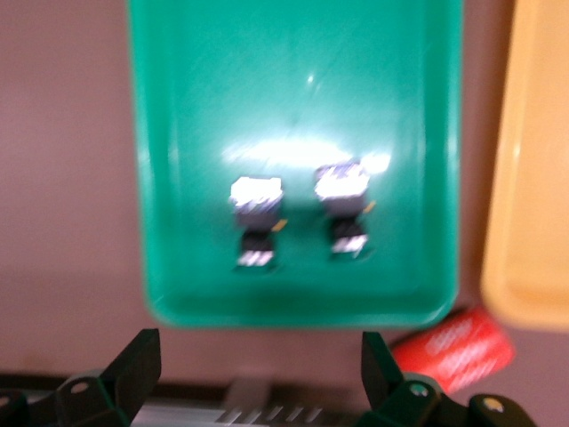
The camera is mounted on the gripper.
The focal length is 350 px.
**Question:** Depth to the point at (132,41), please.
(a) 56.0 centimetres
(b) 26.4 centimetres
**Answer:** b

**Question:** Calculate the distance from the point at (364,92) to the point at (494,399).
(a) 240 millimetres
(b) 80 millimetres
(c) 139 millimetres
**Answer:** a

